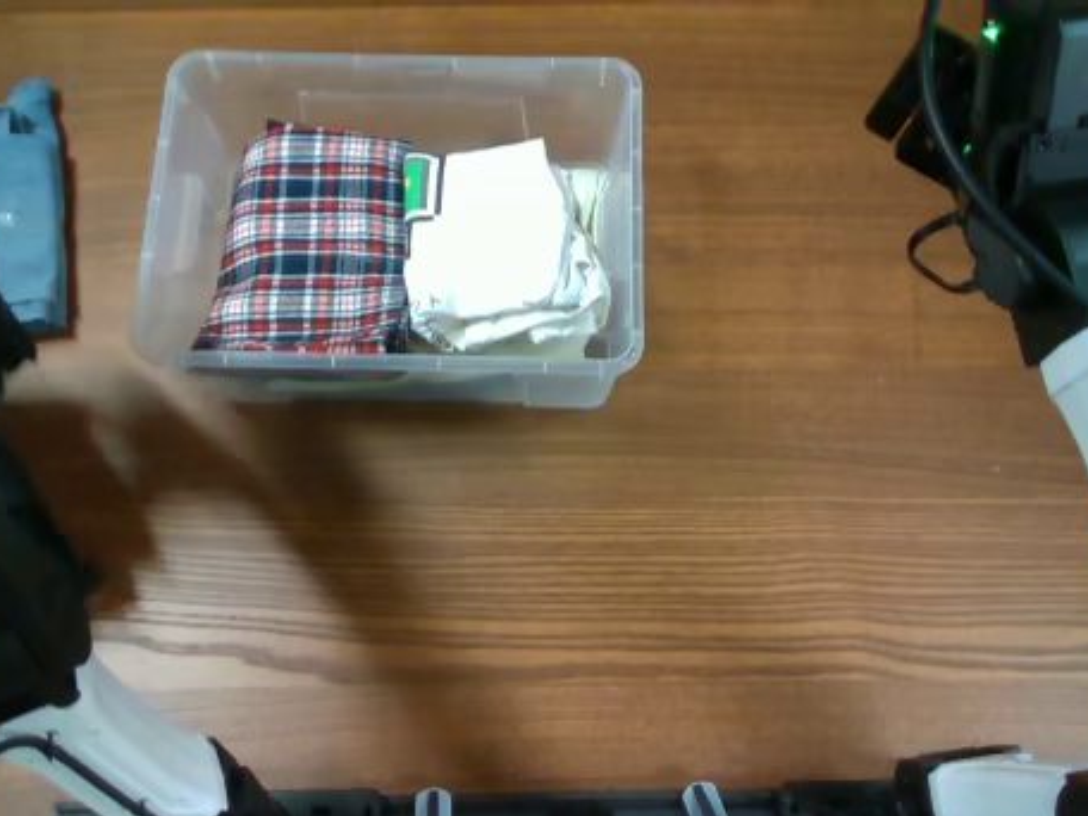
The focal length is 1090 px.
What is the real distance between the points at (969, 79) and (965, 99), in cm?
1.0
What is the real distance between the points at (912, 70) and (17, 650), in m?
0.546
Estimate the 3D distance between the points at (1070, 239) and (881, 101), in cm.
21.8
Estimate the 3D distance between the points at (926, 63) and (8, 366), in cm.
60.7
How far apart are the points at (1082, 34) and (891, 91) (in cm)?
17.2
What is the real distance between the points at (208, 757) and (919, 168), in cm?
55.5
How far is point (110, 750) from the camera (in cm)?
56.6
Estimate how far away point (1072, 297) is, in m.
0.442
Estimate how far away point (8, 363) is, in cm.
73.0
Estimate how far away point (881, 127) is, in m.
0.639
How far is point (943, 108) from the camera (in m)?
0.599
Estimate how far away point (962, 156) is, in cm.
57.1
